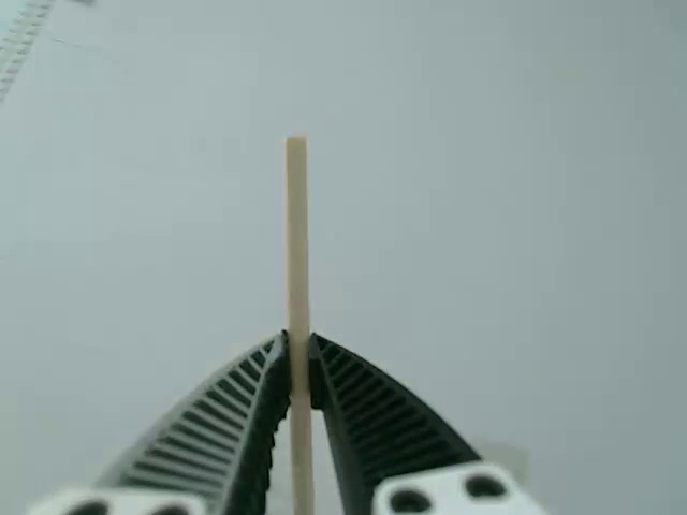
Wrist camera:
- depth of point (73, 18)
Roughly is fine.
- 45 centimeters.
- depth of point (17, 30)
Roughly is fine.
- 44 centimeters.
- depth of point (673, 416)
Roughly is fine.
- 37 centimeters.
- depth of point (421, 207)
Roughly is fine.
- 41 centimeters.
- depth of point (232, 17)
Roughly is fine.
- 46 centimeters.
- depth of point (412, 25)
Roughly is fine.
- 47 centimeters.
